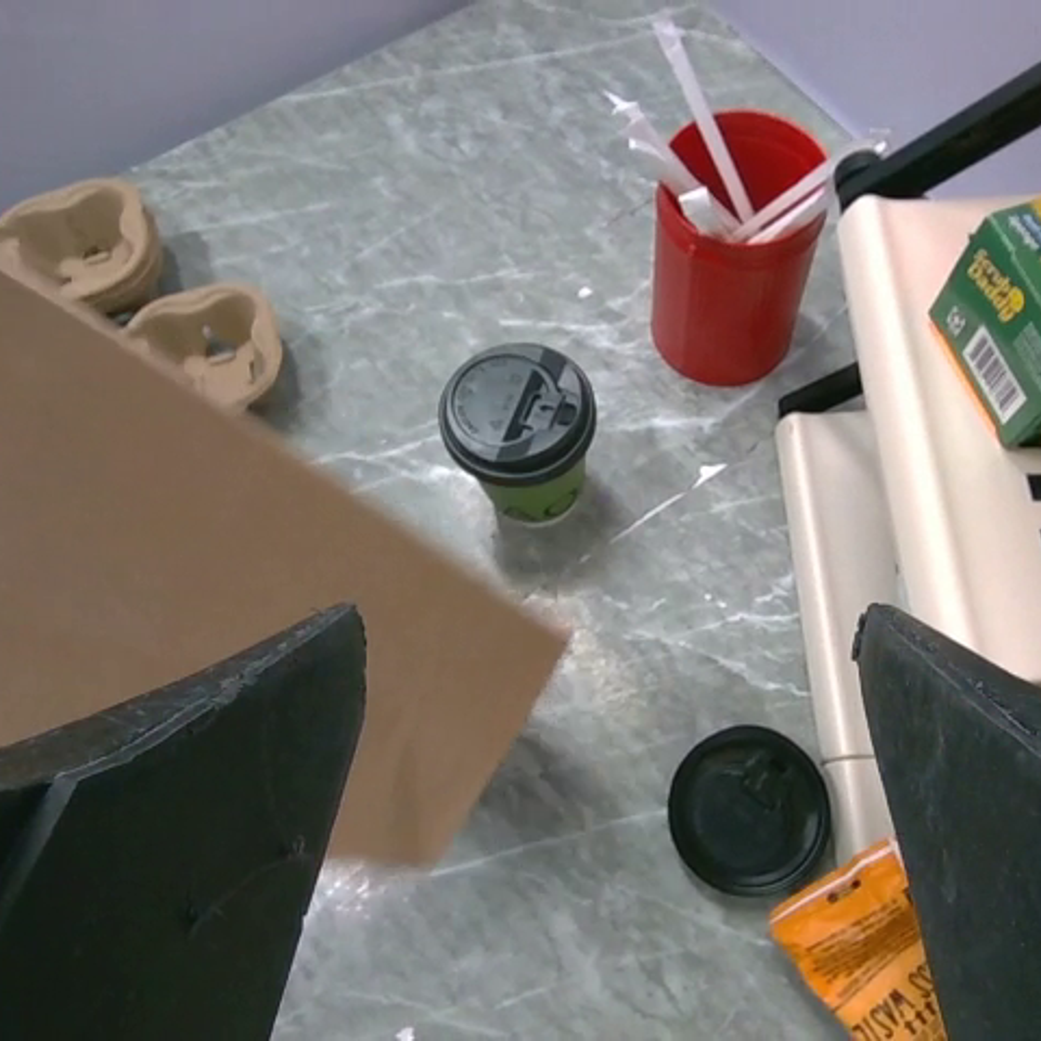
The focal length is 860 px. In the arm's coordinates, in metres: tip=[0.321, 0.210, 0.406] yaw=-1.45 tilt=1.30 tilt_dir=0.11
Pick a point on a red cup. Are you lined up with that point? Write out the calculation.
Red cup: at (736, 254)
Where the gripper would land, going straight down: (633, 818)
Offset right in the picture ≈ 0.059 m
Offset up in the picture ≈ 0.297 m
Picture right, in the arm's axes = (cos(yaw), sin(yaw)) = (cos(-1.45), sin(-1.45)) = (0.121, -0.993)
Picture up, in the arm's axes = (-sin(yaw), cos(yaw)) = (0.993, 0.121)
Move = offset right × picture right + offset up × picture up = 0.059 × (0.121, -0.993) + 0.297 × (0.993, 0.121) = (0.302, -0.023) m
New position = tip + move = (0.321, 0.210) + (0.302, -0.023) = (0.623, 0.187) m
Length of the move = √(0.302² + (-0.023)²) = 0.303 m
Lined up (within 0.02 m)? 0.303 ≥ 0.02, so no
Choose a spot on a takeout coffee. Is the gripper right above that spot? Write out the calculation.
Takeout coffee: at (521, 430)
Where the gripper would land, going straight down: (633, 818)
Offset right in the picture ≈ -0.063 m
Offset up in the picture ≈ 0.196 m
Picture right, in the arm's axes = (cos(yaw), sin(yaw)) = (cos(-1.45), sin(-1.45)) = (0.121, -0.993)
Picture up, in the arm's axes = (-sin(yaw), cos(yaw)) = (0.993, 0.121)
Move = offset right × picture right + offset up × picture up = -0.063 × (0.121, -0.993) + 0.196 × (0.993, 0.121) = (0.187, 0.086) m
New position = tip + move = (0.321, 0.210) + (0.187, 0.086) = (0.508, 0.296) m
Length of the move = √(0.187² + 0.086²) = 0.206 m
Lined up (within 0.02 m)? 0.206 ≥ 0.02, so no
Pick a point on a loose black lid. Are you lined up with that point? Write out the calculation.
Loose black lid: at (747, 810)
Where the gripper would land, going straight down: (633, 818)
Offset right in the picture ≈ 0.066 m
Offset up in the picture ≈ 0.003 m
Picture right, in the arm's axes = (cos(yaw), sin(yaw)) = (cos(-1.45), sin(-1.45)) = (0.121, -0.993)
Picture up, in the arm's axes = (-sin(yaw), cos(yaw)) = (0.993, 0.121)
Move = offset right × picture right + offset up × picture up = 0.066 × (0.121, -0.993) + 0.003 × (0.993, 0.121) = (0.011, -0.065) m
New position = tip + move = (0.321, 0.210) + (0.011, -0.065) = (0.332, 0.145) m
Length of the move = √(0.011² + (-0.065)²) = 0.066 m
Lined up (within 0.02 m)? 0.066 ≥ 0.02, so no
